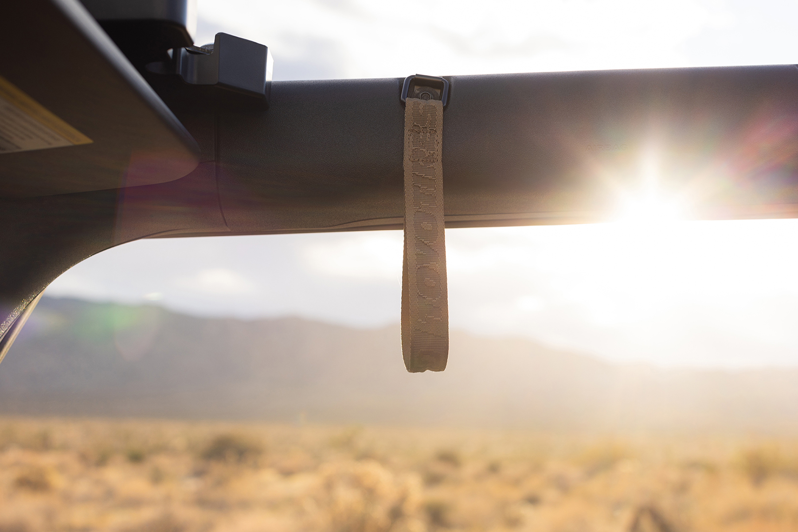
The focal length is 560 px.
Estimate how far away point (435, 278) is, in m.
0.33
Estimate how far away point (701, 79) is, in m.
0.35
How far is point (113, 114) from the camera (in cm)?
25.8
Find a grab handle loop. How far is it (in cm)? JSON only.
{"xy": [425, 228], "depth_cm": 33.4}
